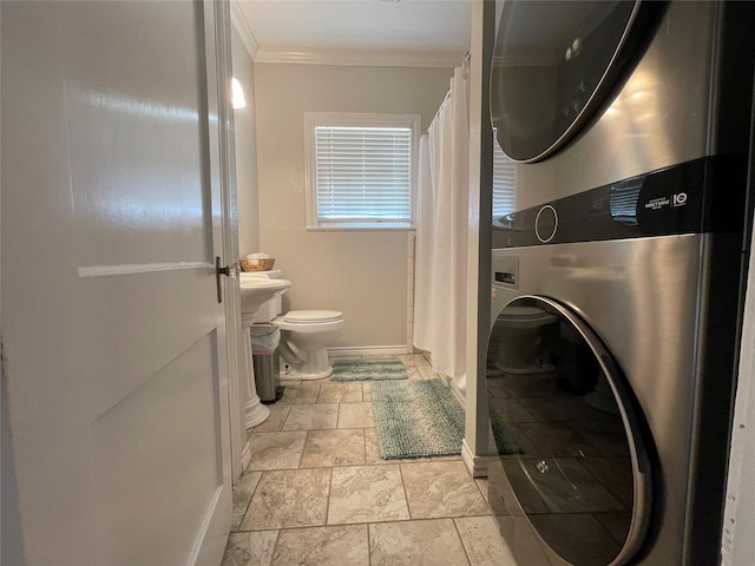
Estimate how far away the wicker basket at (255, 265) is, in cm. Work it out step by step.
Edge pixels: (239, 265), (274, 264)
Physical size ~ 22.9 cm
Size in the image = sqrt((274 - 239)**2 + (265 - 264)**2) = 35 px
Focal length ~ 360 px
Depth = focal length * physical size / size in the image = 360 * 22.9 / 35 = 235.5 cm
